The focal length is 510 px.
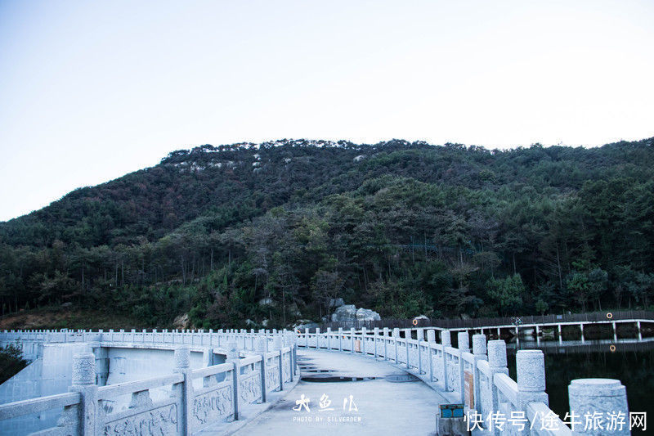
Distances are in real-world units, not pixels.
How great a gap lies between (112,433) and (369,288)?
1773 inches

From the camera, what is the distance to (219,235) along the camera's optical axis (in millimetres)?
60688

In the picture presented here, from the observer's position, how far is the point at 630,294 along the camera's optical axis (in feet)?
153

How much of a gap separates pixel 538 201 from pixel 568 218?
364 inches

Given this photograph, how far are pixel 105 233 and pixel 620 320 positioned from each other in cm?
6738

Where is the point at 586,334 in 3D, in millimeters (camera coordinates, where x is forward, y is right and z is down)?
(42562, 21691, 9770)

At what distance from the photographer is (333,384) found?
13094 mm

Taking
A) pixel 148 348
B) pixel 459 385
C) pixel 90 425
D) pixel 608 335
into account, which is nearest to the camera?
pixel 90 425

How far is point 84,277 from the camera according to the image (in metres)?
61.9

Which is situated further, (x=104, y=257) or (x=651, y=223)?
(x=104, y=257)

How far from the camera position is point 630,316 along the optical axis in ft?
132

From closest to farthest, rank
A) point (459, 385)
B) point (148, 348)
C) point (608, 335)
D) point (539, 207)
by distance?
point (459, 385)
point (148, 348)
point (608, 335)
point (539, 207)

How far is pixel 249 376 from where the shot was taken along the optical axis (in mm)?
9805

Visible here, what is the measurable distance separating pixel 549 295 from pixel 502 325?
910 centimetres

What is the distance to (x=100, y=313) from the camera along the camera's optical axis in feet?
185

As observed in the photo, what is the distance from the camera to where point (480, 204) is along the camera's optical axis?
59125mm

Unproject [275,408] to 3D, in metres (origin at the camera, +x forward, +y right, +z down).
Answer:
(9.86, -1.00, 3.69)

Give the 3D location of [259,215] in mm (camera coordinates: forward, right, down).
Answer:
(76812, -10172, -370)

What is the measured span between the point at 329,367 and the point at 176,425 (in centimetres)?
1126

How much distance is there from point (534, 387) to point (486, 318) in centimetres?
3942

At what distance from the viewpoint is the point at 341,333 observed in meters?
27.2

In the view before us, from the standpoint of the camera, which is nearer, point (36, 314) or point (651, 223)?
point (651, 223)

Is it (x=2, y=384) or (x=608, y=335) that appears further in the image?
(x=608, y=335)
